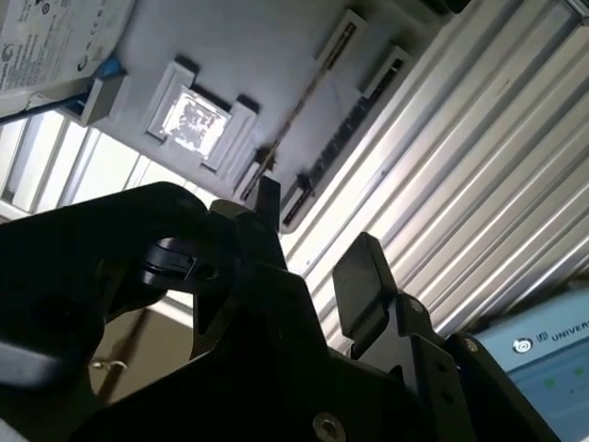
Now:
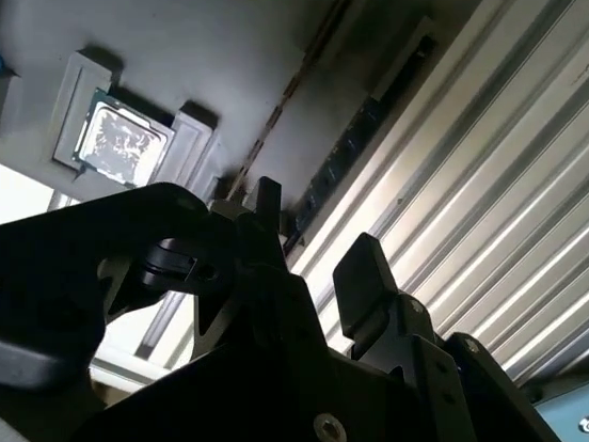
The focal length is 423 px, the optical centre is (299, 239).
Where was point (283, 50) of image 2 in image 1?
[306, 64]
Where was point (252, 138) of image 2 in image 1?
[283, 121]
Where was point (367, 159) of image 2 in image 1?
[360, 139]
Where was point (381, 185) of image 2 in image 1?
[370, 158]
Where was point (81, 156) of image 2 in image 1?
[166, 130]
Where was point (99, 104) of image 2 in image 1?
[183, 94]
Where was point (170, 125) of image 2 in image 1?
[228, 111]
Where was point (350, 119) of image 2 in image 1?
[349, 110]
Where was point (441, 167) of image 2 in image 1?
[411, 147]
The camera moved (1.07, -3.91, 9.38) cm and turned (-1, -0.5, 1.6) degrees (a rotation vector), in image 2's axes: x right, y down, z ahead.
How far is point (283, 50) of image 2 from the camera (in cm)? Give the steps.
Same point in image 1: (306, 64)
Lens distortion: small
Corrected for the turn = (306, 64) rotated by (1, 0.5, -1.6) degrees = (305, 55)
Shift in x = 305 − 283 = 22 px
Pixels from centre = 305 − 299 = 6 px
Depth = (focal length × move right − pixels from centre × move ahead) ÷ shift = (423 × 1.07 − 6 × 9.38) ÷ 22 = (452.61 − 56.28) ÷ 22 = 396.33 ÷ 22 = 18.0 cm
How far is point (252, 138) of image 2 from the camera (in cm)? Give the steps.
Same point in image 1: (283, 121)
Lens distortion: small
Corrected for the turn = (283, 121) rotated by (1, 0.5, -1.6) degrees = (283, 113)
Shift in x = 283 − 252 = 31 px
Pixels from centre = 283 − 299 = -16 px
Depth = (focal length × move right − pixels from centre × move ahead) ÷ shift = (423 × 1.07 − (-16) × 9.38) ÷ 31 = (452.61 − (-150.08)) ÷ 31 = 602.69 ÷ 31 = 19.4 cm
